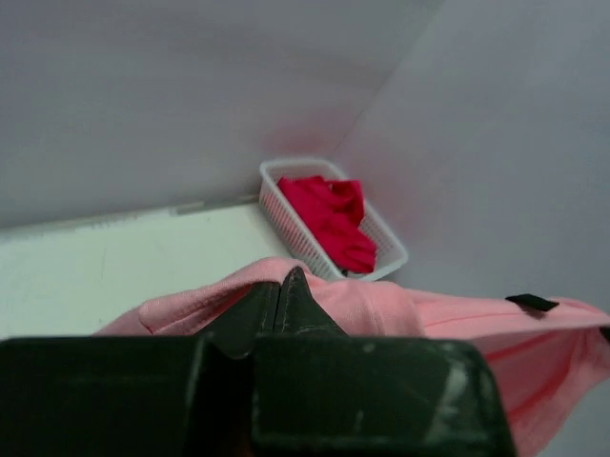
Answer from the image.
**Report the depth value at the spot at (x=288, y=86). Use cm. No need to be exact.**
69 cm.

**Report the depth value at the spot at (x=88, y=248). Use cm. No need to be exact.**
61 cm.

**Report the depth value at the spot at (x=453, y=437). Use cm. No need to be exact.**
3 cm.

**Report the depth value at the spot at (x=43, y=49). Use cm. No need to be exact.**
41 cm.

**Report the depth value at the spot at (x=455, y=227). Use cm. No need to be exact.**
81 cm.

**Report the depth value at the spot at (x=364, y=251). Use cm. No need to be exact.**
86 cm.

